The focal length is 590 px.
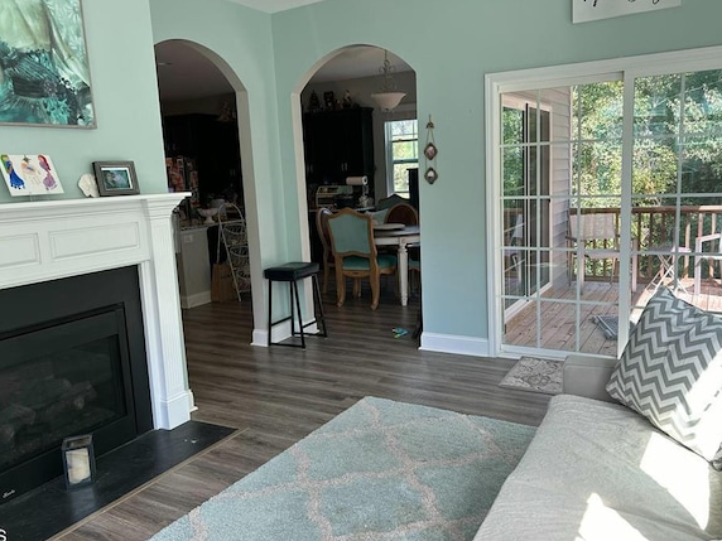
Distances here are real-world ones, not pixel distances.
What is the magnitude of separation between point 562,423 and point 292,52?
374 cm

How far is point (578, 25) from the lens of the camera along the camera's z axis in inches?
148

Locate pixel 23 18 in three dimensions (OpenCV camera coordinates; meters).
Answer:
(-1.52, -1.14, 2.67)

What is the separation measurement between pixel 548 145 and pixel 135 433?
3176 mm

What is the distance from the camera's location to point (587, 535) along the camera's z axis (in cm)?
157

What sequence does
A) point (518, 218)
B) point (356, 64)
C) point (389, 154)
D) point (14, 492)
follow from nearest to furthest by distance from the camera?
1. point (14, 492)
2. point (518, 218)
3. point (356, 64)
4. point (389, 154)

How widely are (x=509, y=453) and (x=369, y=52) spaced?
16.5 ft

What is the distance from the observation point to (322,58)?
187 inches

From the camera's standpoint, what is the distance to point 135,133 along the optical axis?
3231 millimetres

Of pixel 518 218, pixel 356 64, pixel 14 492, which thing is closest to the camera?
pixel 14 492

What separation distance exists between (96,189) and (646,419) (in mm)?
2687

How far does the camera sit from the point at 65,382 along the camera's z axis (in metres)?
2.98

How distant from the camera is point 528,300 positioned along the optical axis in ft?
14.2

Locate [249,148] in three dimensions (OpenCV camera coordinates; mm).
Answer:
(-902, -989, 4791)

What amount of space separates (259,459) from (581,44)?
3153 mm

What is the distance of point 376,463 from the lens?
288 centimetres

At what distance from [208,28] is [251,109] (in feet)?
2.27

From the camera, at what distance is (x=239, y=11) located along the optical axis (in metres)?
4.56

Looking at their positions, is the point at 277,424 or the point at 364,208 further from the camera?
the point at 364,208

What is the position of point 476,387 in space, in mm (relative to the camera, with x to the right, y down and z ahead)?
(741, 752, 3827)

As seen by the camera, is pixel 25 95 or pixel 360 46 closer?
pixel 25 95

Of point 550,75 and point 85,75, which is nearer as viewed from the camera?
point 85,75

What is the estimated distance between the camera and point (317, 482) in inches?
107
